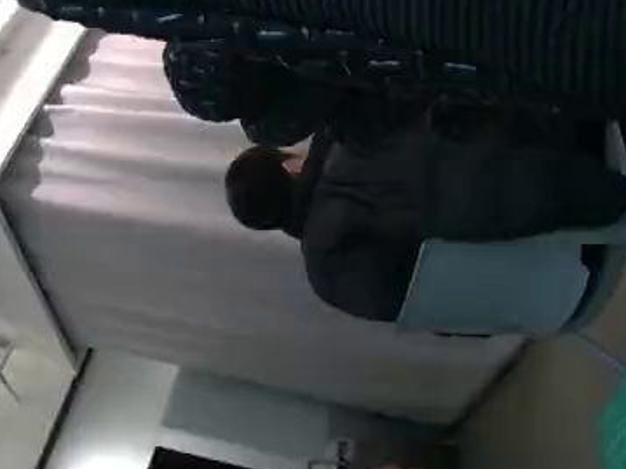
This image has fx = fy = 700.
Question: Figure out the depth difference between the surface at (523, 323) and the closer surface at (204, 100)
A) 4.1 ft B) 7.5 ft
Answer: A) 4.1 ft

Question: Need the closer of the surface at (419, 319) and the surface at (450, 60) to the camera.
A) the surface at (450, 60) B) the surface at (419, 319)
Answer: A) the surface at (450, 60)

Question: How far is the surface at (358, 276) from where the picture was taken?
A) 4.2 ft B) 2.0 ft
Answer: A) 4.2 ft

